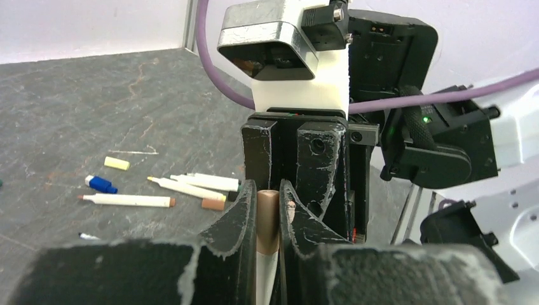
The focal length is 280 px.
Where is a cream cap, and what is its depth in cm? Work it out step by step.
Location: (117, 163)
Edge pixels: (104, 160), (129, 166)
Size in pixels = sqrt((129 - 104)^2 + (166 - 160)^2) = 26 px
Physical size: about 3.3 cm
Distance = focal length * physical size / size in pixels = 280 * 3.3 / 26 = 35.5 cm
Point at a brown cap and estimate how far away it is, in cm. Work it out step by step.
Location: (212, 204)
Edge pixels: (201, 203), (224, 206)
Size in pixels = sqrt((224 - 201)^2 + (206 - 203)^2) = 23 px
Physical size: about 3.2 cm
Distance = focal length * physical size / size in pixels = 280 * 3.2 / 23 = 39.0 cm
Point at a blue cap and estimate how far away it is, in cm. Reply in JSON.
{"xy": [102, 185], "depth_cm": 33.4}
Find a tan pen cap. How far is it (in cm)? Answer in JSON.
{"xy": [267, 213], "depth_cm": 9.8}
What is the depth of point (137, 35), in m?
0.679
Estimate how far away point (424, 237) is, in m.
0.336
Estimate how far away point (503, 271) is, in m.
0.266
